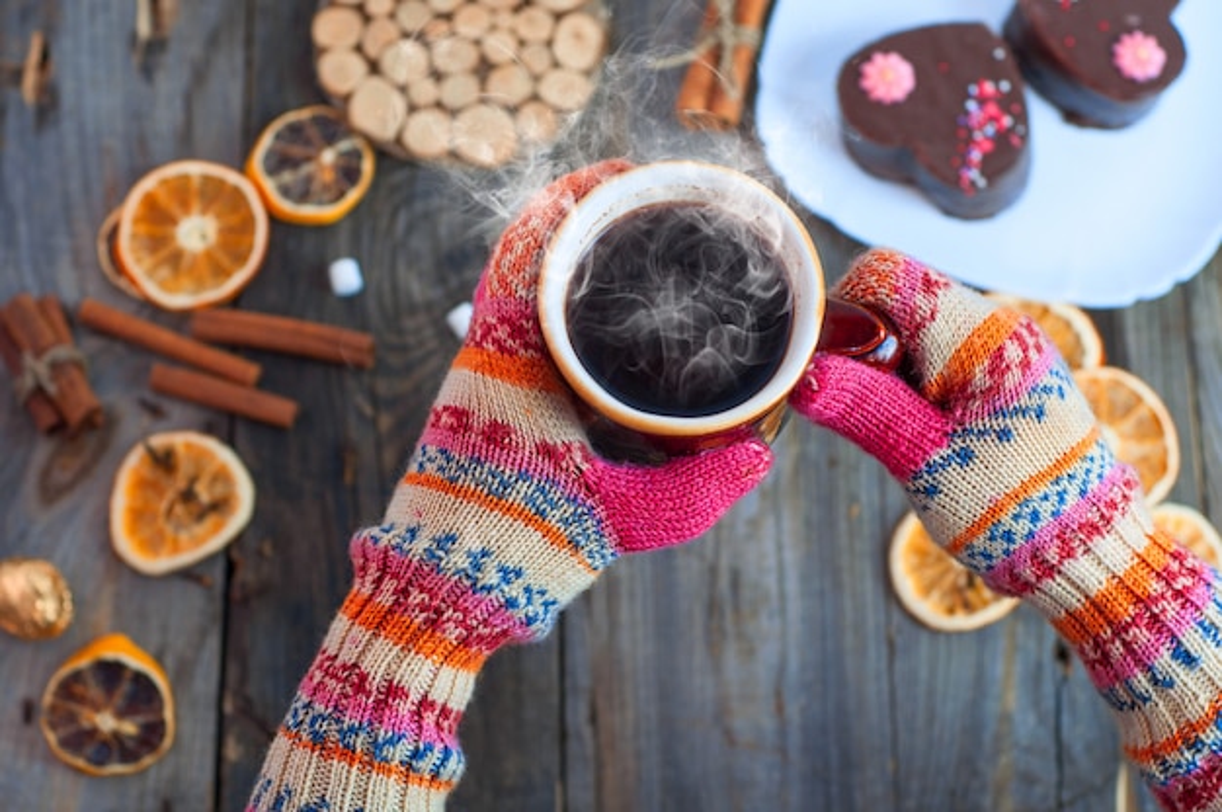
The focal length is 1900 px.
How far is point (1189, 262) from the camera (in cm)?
79.3
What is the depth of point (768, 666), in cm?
77.3
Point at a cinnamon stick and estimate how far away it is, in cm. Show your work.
Position in the image: (284, 336)
Opposite edges: (192, 321), (371, 350)
Span in the image = sqrt((371 - 192)^2 + (350 - 321)^2) = 181 px
Physical span: about 7.5 cm
Depth = focal length * physical span / span in the image = 1900 * 7.5 / 181 = 78.7 cm
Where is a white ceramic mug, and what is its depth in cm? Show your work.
Position in the image: (746, 211)
Opposite edges: (660, 164), (711, 446)
Span in the image = sqrt((711 - 660)^2 + (446 - 164)^2) = 287 px
Physical span: about 9.0 cm
Depth = focal length * physical span / span in the image = 1900 * 9.0 / 287 = 59.6 cm
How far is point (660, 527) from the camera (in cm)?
62.7
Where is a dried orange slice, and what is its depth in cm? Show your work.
Position in the image: (192, 235)
Opposite edges: (127, 278), (256, 192)
Span in the image = sqrt((256 - 127)^2 + (278 - 192)^2) = 155 px
Physical span: about 6.5 cm
Depth = focal length * physical span / span in the image = 1900 * 6.5 / 155 = 79.7 cm
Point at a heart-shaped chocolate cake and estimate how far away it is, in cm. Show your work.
Position in the image: (939, 116)
Opposite edges: (859, 49), (1023, 188)
Span in the image = sqrt((1023 - 859)^2 + (188 - 49)^2) = 215 px
Physical span: about 8.9 cm
Depth = focal length * physical span / span in the image = 1900 * 8.9 / 215 = 78.7 cm
